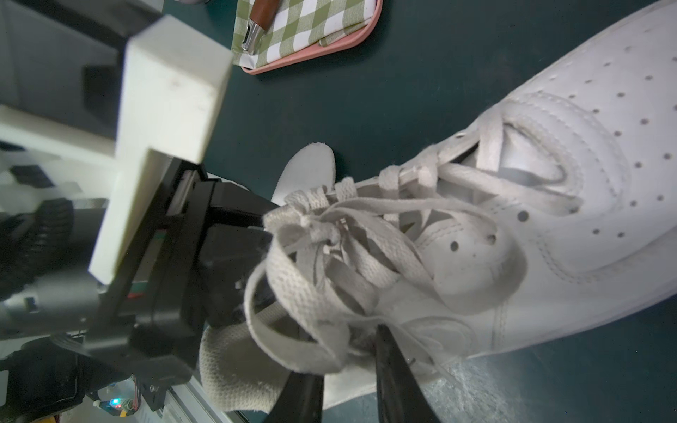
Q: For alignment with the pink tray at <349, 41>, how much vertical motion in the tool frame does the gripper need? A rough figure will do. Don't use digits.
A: twelve centimetres up
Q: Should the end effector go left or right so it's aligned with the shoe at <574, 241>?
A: right
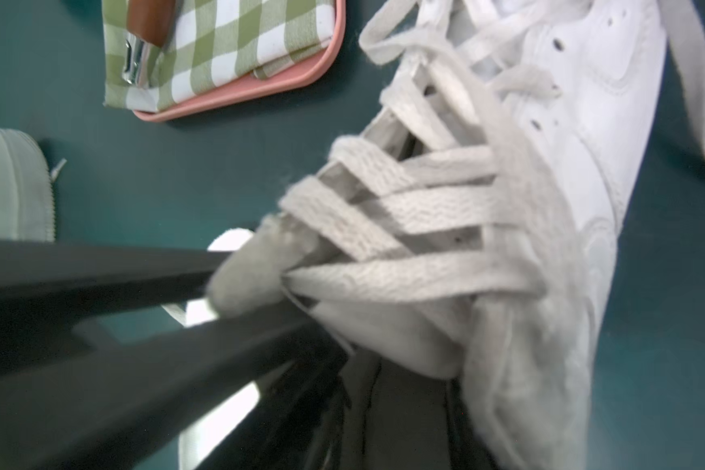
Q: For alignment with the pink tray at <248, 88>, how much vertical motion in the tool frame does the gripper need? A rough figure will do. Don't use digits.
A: nine centimetres up
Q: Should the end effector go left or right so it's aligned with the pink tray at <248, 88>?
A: left
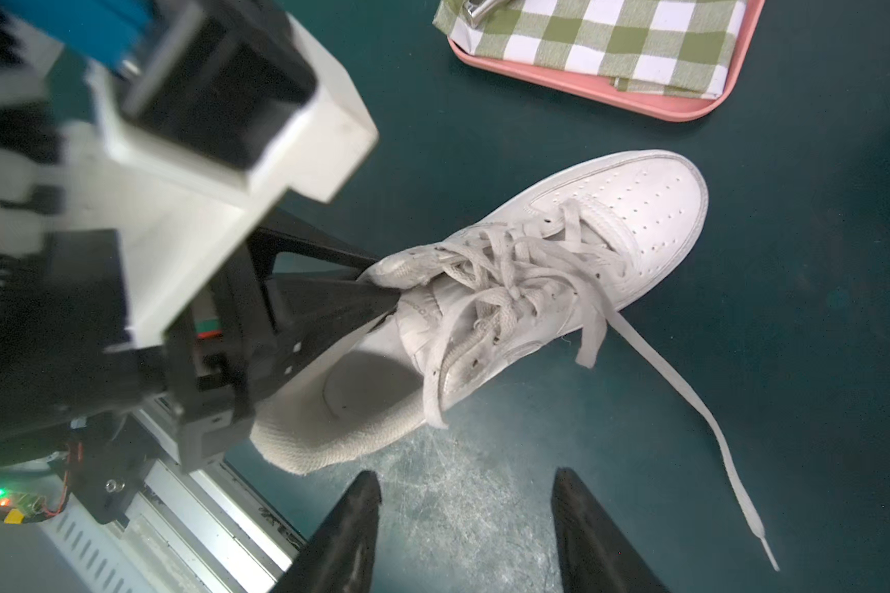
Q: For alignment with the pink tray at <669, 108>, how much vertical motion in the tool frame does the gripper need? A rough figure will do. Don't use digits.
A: nine centimetres up
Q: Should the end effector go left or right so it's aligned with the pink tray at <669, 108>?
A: right
